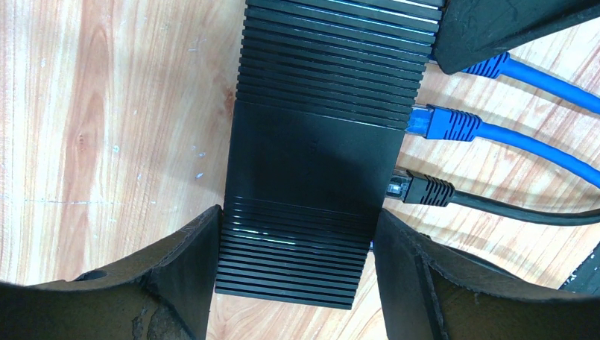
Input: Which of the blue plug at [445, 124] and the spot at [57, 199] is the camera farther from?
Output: the spot at [57, 199]
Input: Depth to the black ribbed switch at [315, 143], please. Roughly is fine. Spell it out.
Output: twelve centimetres
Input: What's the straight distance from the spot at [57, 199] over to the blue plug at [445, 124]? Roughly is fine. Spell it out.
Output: nineteen centimetres
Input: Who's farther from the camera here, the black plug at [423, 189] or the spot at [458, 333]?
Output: the black plug at [423, 189]
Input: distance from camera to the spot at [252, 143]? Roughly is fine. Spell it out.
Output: twelve centimetres
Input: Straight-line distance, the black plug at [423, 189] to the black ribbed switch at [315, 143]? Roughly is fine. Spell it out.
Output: six centimetres
